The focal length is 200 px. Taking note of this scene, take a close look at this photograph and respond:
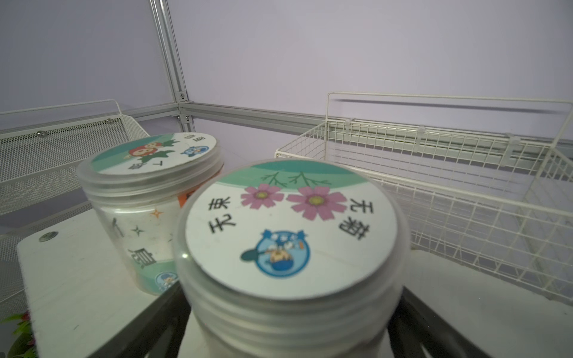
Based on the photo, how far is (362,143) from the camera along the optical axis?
337 mm

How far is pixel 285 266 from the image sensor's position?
52mm

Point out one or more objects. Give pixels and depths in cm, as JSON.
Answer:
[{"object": "pink-flower seed jar", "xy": [291, 223], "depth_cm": 6.4}]

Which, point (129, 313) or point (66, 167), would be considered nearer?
point (129, 313)

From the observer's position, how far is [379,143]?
0.32 metres

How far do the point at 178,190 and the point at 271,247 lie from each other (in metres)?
0.08

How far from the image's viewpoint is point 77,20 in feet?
1.39

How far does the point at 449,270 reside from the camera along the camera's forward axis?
148 millimetres

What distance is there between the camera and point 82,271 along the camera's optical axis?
158 mm

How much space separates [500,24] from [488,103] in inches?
3.01

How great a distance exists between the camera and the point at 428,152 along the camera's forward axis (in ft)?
0.94

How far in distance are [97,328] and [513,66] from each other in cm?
43.0

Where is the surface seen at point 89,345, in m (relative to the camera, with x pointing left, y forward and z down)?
(0.111, 0.116, 0.092)

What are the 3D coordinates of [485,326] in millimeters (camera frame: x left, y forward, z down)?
(-117, 116, 82)

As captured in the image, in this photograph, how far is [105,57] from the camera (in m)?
0.47

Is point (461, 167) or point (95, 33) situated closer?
point (461, 167)

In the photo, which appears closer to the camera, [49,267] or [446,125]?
[49,267]
